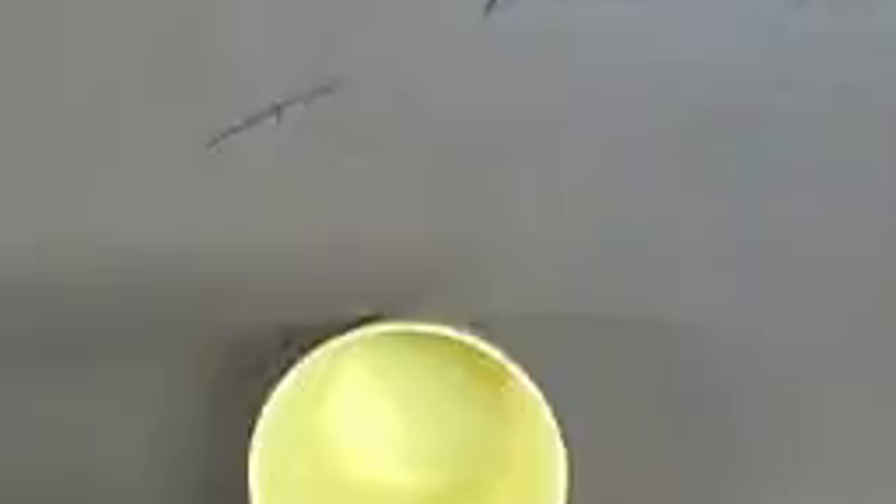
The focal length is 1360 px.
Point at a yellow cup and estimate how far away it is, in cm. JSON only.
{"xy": [407, 474], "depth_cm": 38.2}
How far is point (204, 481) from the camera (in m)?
0.408
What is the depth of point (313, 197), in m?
0.392
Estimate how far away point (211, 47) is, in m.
0.381
